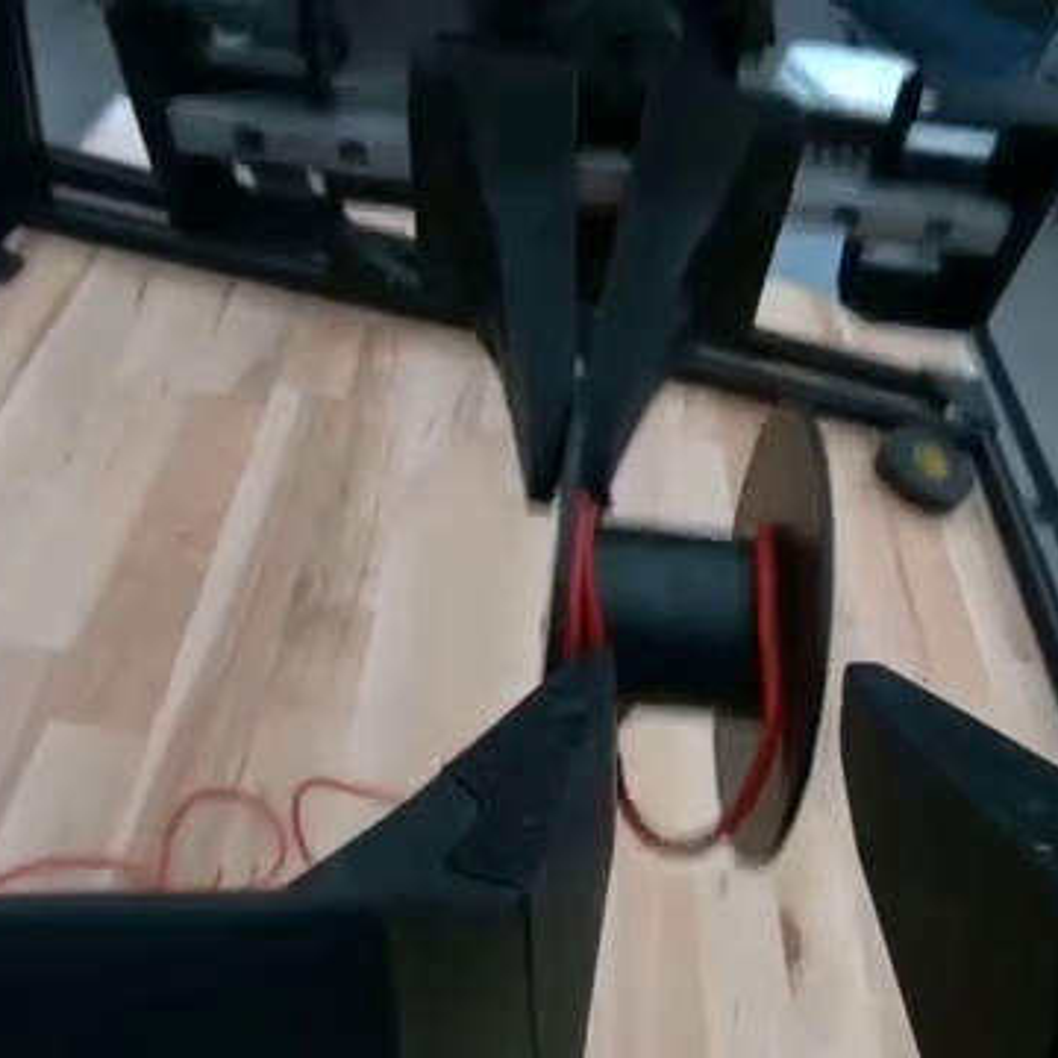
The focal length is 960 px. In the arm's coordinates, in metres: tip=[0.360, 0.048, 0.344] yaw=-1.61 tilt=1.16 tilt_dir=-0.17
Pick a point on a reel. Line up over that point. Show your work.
Reel: at (686, 624)
Going straight down, the gripper lands: below the picture
Offset right in the picture ≈ -0.003 m
Offset up in the picture ≈ 0.018 m
Picture right, in the arm's axes = (cos(yaw), sin(yaw)) = (cos(-1.61), sin(-1.61)) = (-0.039, -0.999)
Picture up, in the arm's axes = (-sin(yaw), cos(yaw)) = (0.999, -0.039)
Move = offset right × picture right + offset up × picture up = -0.003 × (-0.039, -0.999) + 0.018 × (0.999, -0.039) = (0.018, 0.002) m
New position = tip + move = (0.360, 0.048) + (0.018, 0.002) = (0.378, 0.050) m
Length of the move = √(0.018² + 0.002²) = 0.018 m
Already lined up (within 0.02 m)? 0.018 < 0.02, so yes
